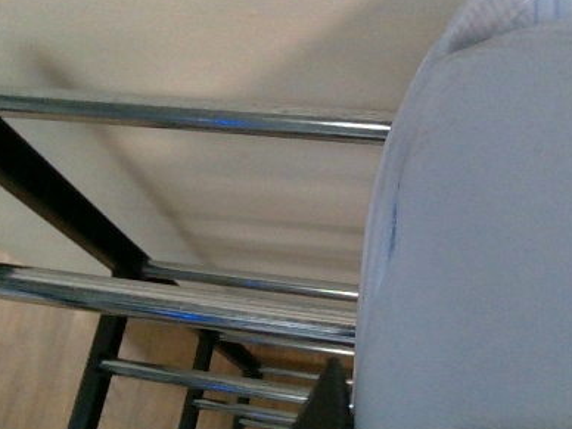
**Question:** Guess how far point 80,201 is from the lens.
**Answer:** 10.7 inches

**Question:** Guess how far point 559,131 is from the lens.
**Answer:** 3.3 inches

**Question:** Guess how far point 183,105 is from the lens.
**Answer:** 6.6 inches

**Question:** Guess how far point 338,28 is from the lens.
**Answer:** 7.2 inches

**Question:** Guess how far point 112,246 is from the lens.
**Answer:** 12.2 inches

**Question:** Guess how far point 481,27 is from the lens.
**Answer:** 4.5 inches

